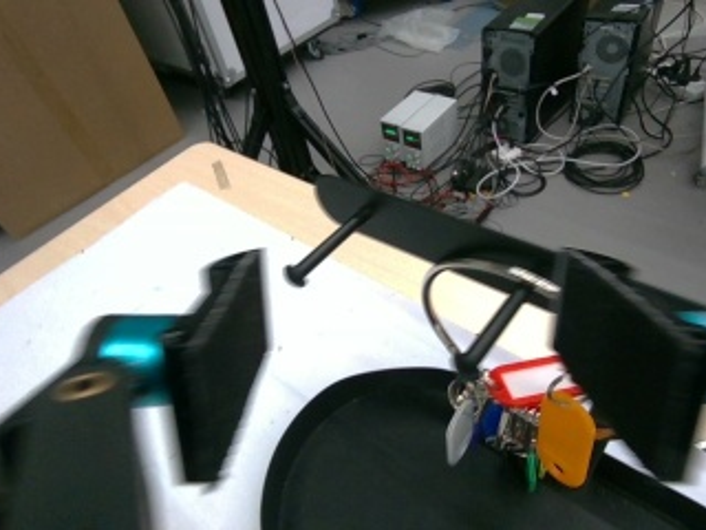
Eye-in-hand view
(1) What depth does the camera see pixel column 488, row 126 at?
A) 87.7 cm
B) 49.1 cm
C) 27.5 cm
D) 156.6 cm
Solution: D) 156.6 cm
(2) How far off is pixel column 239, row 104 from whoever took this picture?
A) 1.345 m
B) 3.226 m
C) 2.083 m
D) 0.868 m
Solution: C) 2.083 m
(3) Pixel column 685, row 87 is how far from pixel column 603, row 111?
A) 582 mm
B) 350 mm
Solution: B) 350 mm
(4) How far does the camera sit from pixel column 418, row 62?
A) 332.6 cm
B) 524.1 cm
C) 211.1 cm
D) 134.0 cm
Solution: C) 211.1 cm
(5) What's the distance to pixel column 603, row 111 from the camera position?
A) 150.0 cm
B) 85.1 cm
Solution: A) 150.0 cm
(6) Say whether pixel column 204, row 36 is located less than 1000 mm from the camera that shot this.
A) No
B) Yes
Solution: A) No
